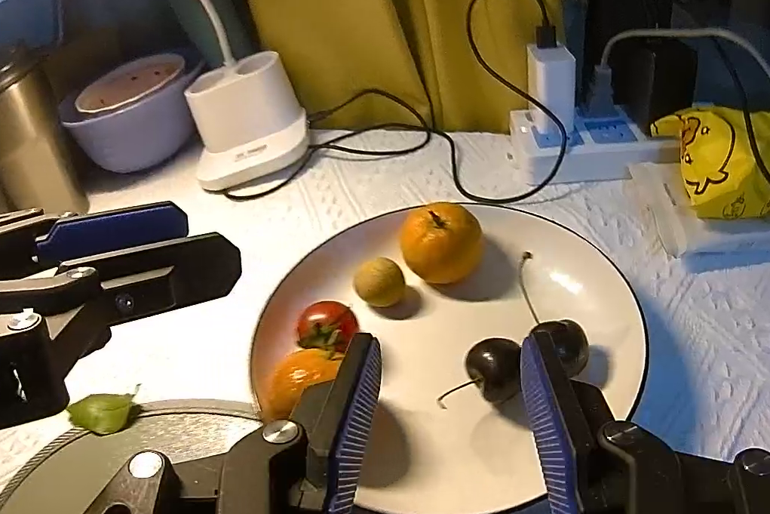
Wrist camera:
Can the hand, opened 1.2 cm, get around the small yellow-green fruit @ 378,282?
=> no
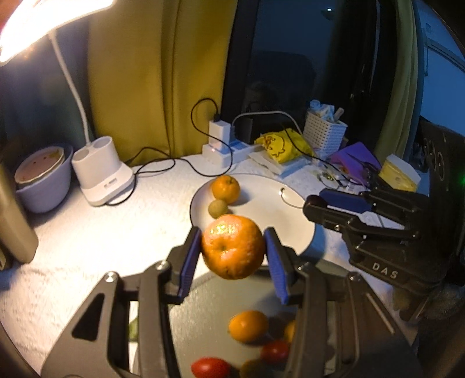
Can the hand, opened 2.2 cm, get around the firm orange @ 233,242?
=> no
